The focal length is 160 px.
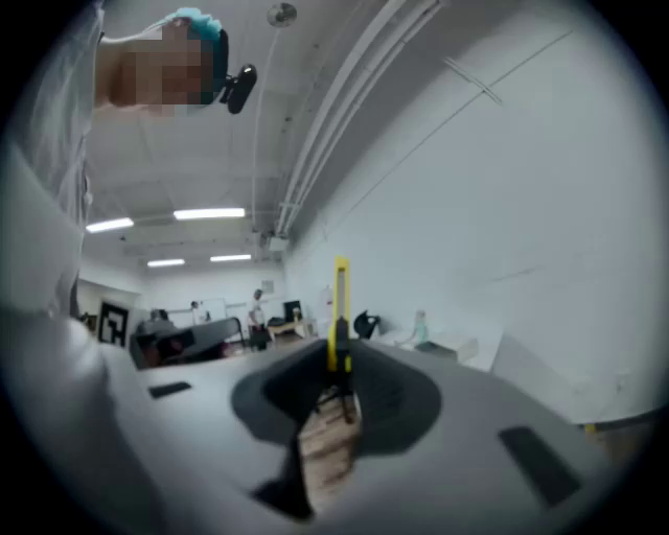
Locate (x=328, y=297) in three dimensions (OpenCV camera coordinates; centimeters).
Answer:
(-13.3, 54.5, 233.6)

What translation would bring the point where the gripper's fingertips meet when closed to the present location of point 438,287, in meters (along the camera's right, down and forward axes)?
(0.706, 0.131, 0.864)

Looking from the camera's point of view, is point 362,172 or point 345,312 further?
point 362,172

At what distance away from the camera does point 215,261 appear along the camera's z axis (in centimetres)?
506.6

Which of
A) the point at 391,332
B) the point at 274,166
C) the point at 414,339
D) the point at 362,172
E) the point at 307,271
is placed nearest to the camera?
the point at 414,339

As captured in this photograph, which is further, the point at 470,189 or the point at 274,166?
the point at 274,166

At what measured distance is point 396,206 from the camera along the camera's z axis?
4.133 feet

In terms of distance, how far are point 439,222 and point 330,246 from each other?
1683mm

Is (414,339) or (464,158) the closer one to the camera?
(464,158)

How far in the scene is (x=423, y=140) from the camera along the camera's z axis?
3.051 feet

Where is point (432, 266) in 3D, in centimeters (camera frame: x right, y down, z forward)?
(67.0, 4.0, 101.3)

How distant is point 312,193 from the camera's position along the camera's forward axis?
3030mm

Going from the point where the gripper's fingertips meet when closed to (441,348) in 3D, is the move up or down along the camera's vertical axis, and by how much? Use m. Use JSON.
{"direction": "down", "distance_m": 0.400}

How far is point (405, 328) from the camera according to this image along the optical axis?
1237 mm

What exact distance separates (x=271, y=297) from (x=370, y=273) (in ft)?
17.619

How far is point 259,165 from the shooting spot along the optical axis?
8.255ft

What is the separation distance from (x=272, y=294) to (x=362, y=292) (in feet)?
16.969

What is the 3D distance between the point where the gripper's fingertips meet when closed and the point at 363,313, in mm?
1356

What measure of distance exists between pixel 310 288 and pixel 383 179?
8.835 feet

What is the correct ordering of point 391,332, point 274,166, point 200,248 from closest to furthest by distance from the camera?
point 391,332, point 274,166, point 200,248

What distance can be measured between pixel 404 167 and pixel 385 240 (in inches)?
26.03

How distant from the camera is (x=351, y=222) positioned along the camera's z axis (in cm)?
187.9

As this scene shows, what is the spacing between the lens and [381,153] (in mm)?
1336

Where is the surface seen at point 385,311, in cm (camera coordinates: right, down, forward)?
(46.4, 49.4, 145.5)

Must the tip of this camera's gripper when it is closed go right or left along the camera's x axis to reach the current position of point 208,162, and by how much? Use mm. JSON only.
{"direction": "left", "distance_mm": 2277}

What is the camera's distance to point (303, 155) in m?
1.548

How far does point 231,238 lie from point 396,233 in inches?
199.41
